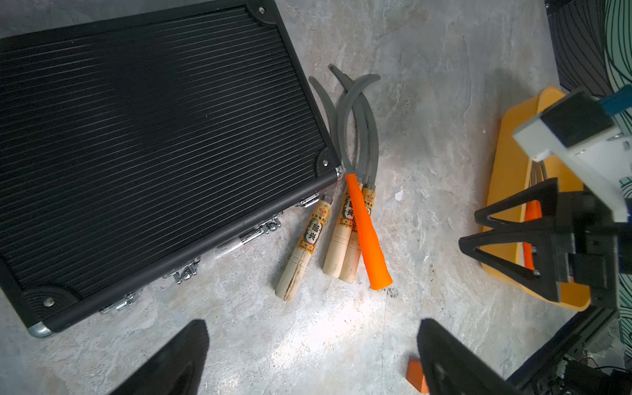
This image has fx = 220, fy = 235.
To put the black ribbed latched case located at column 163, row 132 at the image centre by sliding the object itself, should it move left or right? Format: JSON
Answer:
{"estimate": "right"}
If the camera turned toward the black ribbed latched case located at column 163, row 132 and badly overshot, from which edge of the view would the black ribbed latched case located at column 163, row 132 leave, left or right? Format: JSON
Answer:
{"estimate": "right"}
